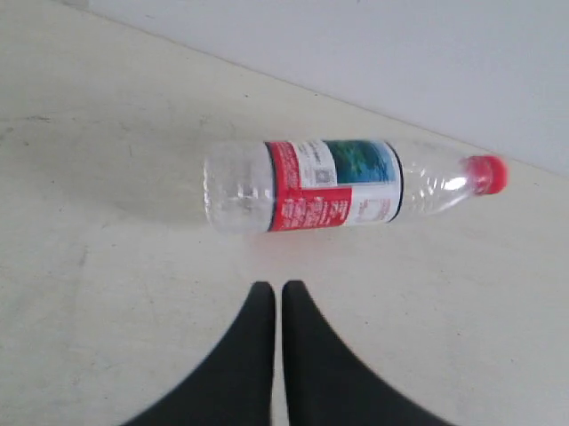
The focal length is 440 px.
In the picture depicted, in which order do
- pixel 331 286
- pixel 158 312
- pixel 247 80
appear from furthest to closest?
pixel 247 80, pixel 331 286, pixel 158 312

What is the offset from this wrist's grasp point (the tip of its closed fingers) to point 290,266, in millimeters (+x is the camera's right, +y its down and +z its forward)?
(3, 17, 195)

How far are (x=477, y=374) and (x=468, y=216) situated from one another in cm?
14.4

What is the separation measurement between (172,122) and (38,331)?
173 millimetres

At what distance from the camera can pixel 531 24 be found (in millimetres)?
342

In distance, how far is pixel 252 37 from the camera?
378 millimetres

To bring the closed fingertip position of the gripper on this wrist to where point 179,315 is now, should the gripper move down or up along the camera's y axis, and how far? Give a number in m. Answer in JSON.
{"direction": "down", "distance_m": 0.040}

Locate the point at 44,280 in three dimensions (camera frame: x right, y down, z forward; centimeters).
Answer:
(-13.6, 4.9, 25.3)

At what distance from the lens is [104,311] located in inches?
10.08

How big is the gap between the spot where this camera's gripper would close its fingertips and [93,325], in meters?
0.174

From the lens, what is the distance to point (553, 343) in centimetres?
36.8

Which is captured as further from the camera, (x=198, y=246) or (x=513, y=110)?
(x=513, y=110)

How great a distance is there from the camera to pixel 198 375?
80 mm

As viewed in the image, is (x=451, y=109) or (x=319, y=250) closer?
(x=319, y=250)

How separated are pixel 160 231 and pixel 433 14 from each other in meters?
0.263

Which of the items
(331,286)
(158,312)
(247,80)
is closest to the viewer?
(158,312)

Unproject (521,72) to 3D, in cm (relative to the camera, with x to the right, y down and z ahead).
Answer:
(20.5, -10.7, 38.2)

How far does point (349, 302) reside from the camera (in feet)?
0.344

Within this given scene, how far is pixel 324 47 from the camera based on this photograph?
1.244ft

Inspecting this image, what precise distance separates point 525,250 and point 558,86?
15.1cm

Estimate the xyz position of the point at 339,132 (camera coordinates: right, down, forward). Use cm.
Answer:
(5.2, -5.9, 40.5)

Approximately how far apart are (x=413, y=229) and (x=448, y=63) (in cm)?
14.6

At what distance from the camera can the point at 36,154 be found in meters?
0.289

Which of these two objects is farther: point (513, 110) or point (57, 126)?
point (513, 110)

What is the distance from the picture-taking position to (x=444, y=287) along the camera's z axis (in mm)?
357

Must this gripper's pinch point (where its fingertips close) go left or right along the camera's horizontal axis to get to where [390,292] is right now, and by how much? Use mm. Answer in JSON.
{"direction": "right", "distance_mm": 80}

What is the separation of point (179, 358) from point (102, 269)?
0.209 m
